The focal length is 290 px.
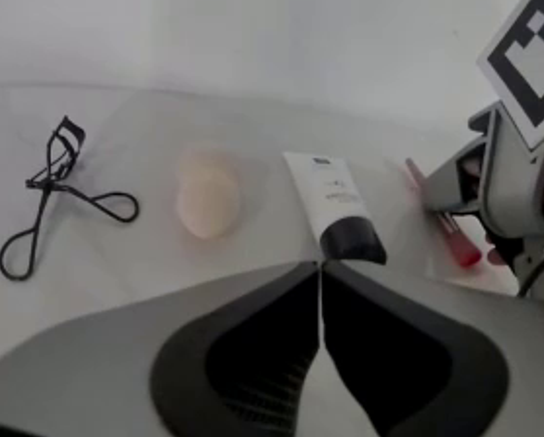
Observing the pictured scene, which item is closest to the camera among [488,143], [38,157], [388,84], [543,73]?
[543,73]

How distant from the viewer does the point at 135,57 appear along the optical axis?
244mm

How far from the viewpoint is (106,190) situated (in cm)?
17.7

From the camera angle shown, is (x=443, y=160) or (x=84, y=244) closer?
(x=84, y=244)

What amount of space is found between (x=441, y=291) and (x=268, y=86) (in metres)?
0.26

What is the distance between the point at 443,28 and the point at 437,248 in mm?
239

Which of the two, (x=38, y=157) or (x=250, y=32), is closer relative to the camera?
(x=38, y=157)

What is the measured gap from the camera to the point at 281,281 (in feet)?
0.33

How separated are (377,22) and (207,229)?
252mm

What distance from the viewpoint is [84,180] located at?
0.18m

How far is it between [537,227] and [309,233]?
0.12 metres

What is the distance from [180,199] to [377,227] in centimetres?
13.1

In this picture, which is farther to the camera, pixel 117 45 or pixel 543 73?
pixel 117 45

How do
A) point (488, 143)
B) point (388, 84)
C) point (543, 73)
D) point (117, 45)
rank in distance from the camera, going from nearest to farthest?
point (543, 73) → point (488, 143) → point (117, 45) → point (388, 84)

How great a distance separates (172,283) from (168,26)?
0.738ft

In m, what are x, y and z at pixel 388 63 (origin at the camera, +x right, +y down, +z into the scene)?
(0.126, -0.161, 0.267)

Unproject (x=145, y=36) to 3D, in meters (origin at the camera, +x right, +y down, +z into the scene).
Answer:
(-0.126, -0.163, 0.230)

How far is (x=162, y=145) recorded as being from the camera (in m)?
0.22

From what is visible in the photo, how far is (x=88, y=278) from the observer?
140mm

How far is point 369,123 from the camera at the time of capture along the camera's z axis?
30.7 centimetres

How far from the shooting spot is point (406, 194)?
0.23 meters

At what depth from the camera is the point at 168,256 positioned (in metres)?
0.16

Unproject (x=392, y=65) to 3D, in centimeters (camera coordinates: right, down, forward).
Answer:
(13.2, -16.0, 26.9)
